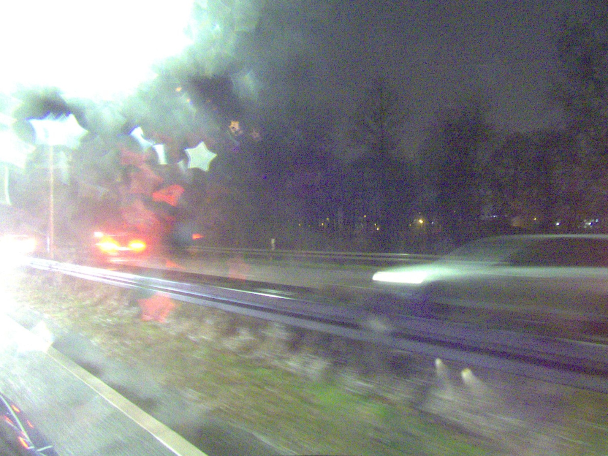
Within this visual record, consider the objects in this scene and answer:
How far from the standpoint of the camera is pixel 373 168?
42192 mm

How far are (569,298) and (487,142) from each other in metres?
26.9

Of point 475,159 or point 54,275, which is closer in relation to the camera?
point 54,275

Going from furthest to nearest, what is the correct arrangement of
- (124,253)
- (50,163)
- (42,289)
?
(124,253), (50,163), (42,289)

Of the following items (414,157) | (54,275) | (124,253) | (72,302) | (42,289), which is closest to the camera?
(72,302)

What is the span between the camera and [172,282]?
22.5 feet

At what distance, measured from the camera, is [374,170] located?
41994 mm

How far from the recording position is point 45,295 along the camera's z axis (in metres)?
9.21

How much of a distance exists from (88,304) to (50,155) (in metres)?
5.77

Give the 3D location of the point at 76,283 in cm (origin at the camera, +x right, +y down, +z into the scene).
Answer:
(-559, 133, 949)

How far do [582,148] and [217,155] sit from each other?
45876mm

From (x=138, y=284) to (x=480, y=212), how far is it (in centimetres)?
2906

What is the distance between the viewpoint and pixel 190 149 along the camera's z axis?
214 feet

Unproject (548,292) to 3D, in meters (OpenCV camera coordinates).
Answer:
(3.30, 0.84, 5.02)

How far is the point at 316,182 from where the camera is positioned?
4215 cm

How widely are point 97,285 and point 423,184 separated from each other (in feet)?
124

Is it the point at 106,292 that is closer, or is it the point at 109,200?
the point at 106,292

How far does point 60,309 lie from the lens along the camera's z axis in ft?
24.5

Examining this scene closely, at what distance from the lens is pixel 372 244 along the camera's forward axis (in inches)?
832

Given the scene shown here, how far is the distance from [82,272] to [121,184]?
4436 cm

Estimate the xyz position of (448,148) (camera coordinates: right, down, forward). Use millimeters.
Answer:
(10880, -5809, 28031)

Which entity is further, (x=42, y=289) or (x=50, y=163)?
(x=50, y=163)

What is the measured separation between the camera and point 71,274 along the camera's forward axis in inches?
359
